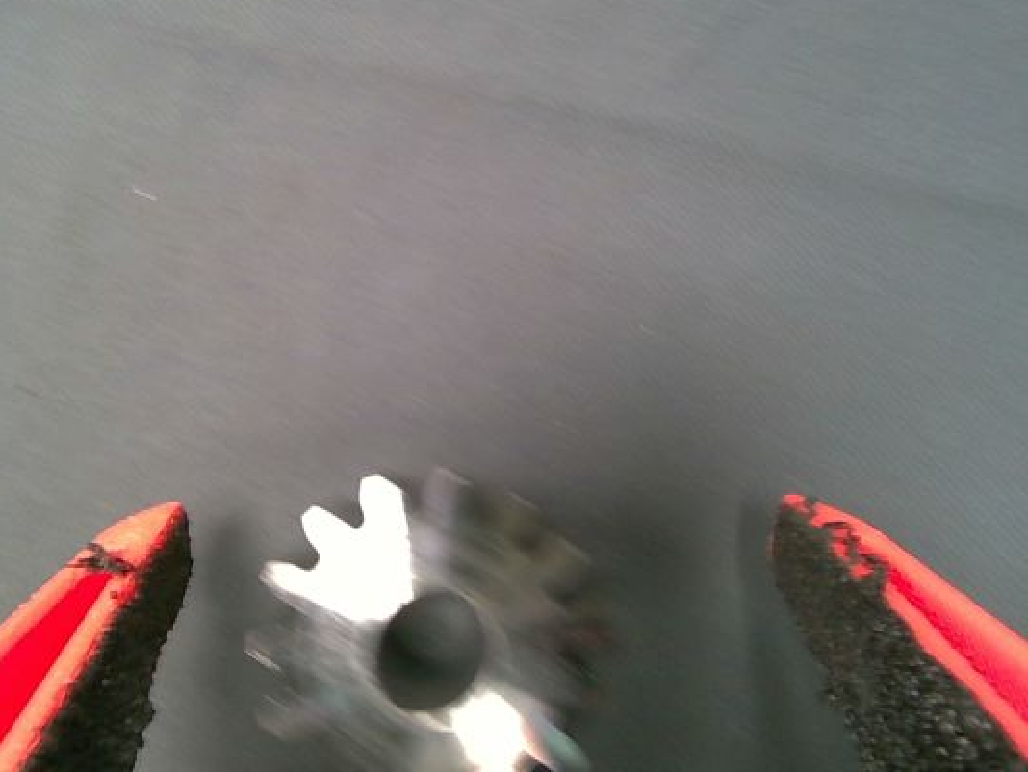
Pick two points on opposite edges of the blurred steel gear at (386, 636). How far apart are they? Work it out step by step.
Actual span ≈ 5.0 cm
Edge pixels: (251, 636), (603, 636)
Span in pixels = 603 - 251 = 352 px
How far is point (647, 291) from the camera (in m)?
0.118
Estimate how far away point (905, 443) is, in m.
0.115
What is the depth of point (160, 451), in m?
0.111
